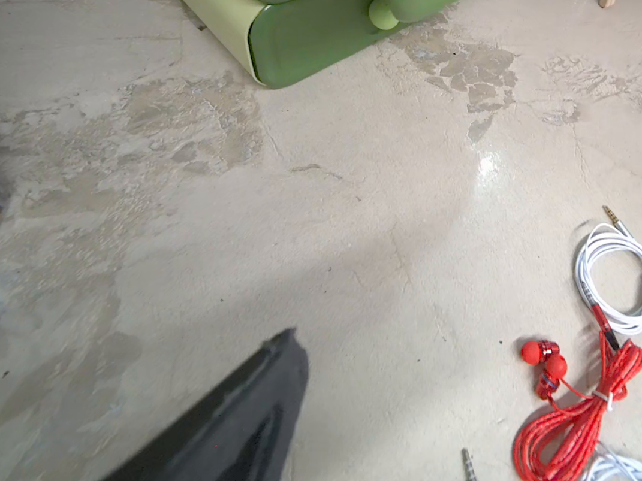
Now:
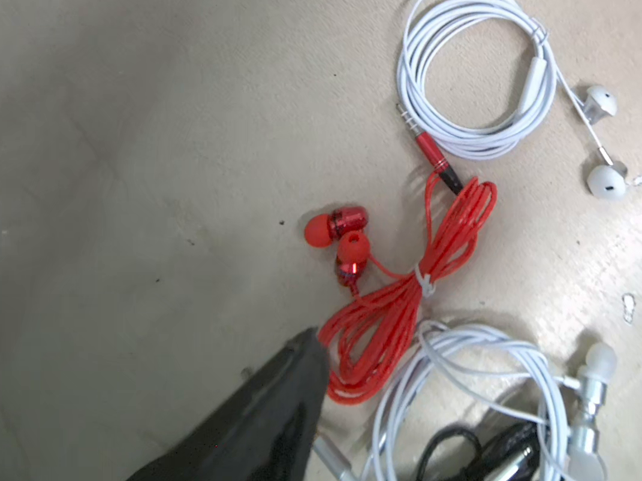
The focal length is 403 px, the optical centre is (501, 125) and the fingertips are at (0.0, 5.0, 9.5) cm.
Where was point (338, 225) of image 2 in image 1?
[547, 352]
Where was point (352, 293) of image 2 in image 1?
[549, 402]
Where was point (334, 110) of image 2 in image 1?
[537, 277]
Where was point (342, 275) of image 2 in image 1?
[545, 385]
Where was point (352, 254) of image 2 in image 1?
[557, 372]
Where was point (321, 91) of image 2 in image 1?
[531, 264]
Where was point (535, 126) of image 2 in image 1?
out of view
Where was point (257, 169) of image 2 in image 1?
[490, 302]
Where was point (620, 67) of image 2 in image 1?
out of view
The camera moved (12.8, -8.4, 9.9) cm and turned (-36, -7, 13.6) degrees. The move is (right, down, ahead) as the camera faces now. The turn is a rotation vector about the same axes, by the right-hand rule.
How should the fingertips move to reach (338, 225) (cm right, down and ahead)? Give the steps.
Match in image 1: (547, 352)
Lens distortion: small
Without the rotation = (547, 352) rotated by (36, 7, -13.6) degrees = (609, 61)
Disparity in x = 609 - 338 = 271 px
Pixels from centre = 609 - 501 = 108 px
Depth = (focal length · move right - pixels from centre · move ahead) / disparity = (403 · 12.8 - 108 · 9.9) / 271 = (5158.4 - 1069.2) / 271 = 4089.2 / 271 = 15.1 cm
Right of the camera ≈ -6.1 cm
Down from the camera ≈ 3.5 cm
Offset = (right, down, depth) - fingertips = (-6.1, 3.5, 15.1) - (0.0, 5.0, 9.5) = (-6.1, -1.5, 5.6) cm
Is that point where the fingertips would close? no
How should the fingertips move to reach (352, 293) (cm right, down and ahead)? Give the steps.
Match in image 1: (549, 402)
Lens distortion: small
Without the rotation = (549, 402) rotated by (36, 7, -13.6) degrees = (615, 98)
Disparity in x = 615 - 352 = 263 px
Pixels from centre = 615 - 501 = 114 px
Depth = (focal length · move right - pixels from centre · move ahead) / disparity = (403 · 12.8 - 114 · 9.9) / 263 = (5158.4 - 1128.6) / 263 = 4029.8 / 263 = 15.3 cm
Right of the camera ≈ -5.7 cm
Down from the camera ≈ 6.0 cm
Offset = (right, down, depth) - fingertips = (-5.7, 6.0, 15.3) - (0.0, 5.0, 9.5) = (-5.7, 1.0, 5.8) cm
Is that point where the fingertips would close? no
